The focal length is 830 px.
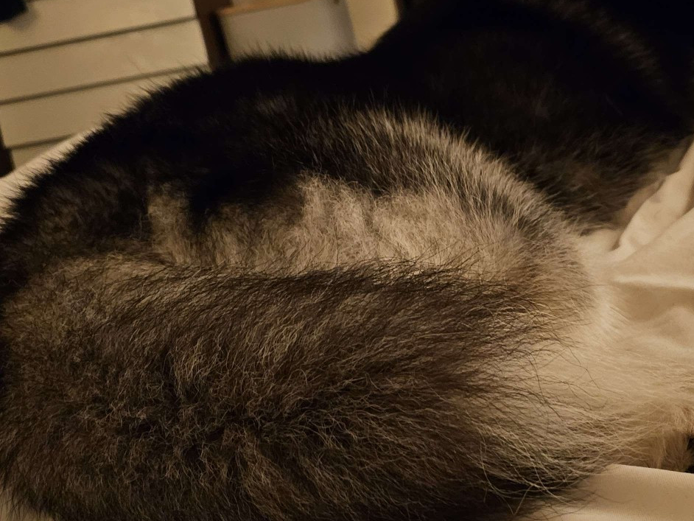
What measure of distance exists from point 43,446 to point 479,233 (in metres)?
0.51

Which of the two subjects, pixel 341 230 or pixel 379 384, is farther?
pixel 341 230

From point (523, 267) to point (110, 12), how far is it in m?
3.62

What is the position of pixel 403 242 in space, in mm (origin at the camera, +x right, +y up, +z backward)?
(64, 19, -903)

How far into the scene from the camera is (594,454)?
2.07ft

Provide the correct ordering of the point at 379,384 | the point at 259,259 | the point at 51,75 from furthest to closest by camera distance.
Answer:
the point at 51,75 → the point at 259,259 → the point at 379,384

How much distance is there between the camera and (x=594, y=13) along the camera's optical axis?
1.56 m

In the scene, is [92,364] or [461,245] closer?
[92,364]

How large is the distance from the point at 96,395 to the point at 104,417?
2 cm

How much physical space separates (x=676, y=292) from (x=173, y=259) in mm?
578

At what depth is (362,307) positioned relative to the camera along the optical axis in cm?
66

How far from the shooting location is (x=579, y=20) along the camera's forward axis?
1.53 meters

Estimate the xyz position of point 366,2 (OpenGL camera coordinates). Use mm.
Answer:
(133, 1438, -4765)

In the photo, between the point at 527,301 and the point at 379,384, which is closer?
the point at 379,384

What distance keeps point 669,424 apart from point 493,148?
64 cm

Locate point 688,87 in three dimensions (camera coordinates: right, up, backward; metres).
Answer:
(0.65, 0.33, -1.51)

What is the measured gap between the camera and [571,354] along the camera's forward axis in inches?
30.3

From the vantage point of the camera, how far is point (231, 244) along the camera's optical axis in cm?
87

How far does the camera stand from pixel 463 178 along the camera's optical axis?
3.50 ft

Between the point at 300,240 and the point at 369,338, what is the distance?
267 mm

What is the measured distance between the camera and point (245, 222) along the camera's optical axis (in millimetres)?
884

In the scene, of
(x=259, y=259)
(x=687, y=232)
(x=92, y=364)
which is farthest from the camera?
(x=687, y=232)

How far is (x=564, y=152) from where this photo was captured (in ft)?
4.29
